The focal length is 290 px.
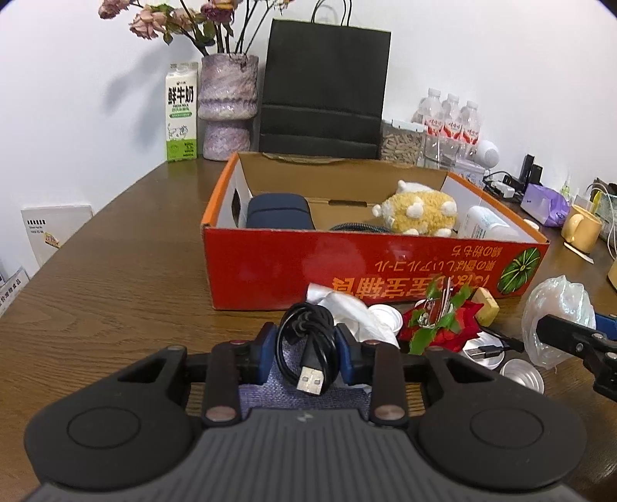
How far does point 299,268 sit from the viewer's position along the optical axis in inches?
7.76

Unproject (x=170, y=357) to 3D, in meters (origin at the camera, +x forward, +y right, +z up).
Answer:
(0.084, -0.045, -0.033)

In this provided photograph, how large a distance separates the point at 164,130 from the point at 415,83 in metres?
0.675

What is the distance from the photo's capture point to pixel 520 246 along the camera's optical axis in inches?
8.43

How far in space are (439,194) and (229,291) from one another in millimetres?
277

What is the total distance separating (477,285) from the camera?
0.235 m

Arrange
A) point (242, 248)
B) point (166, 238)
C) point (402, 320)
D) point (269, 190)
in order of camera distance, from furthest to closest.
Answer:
point (269, 190)
point (166, 238)
point (402, 320)
point (242, 248)

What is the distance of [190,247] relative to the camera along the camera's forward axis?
0.957 feet

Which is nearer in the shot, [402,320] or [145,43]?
[402,320]

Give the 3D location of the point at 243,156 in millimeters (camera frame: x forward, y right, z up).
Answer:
(366, -84, 138)

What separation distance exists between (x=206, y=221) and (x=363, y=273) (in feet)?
0.377

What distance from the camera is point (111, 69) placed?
0.529 metres

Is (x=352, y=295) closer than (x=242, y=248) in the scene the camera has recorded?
No

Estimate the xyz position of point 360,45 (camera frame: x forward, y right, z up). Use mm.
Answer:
(472, 114, 443)

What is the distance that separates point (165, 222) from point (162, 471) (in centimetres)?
34.8

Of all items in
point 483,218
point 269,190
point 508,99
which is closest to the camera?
point 483,218

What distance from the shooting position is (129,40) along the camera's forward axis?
1.616 feet

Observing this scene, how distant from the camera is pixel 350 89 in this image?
526mm

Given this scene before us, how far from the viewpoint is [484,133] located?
67.0 centimetres

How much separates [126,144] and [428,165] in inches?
31.71

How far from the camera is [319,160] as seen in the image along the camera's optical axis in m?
0.384

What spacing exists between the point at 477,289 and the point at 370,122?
1.500 feet

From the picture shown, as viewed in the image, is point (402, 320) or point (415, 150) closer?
point (402, 320)
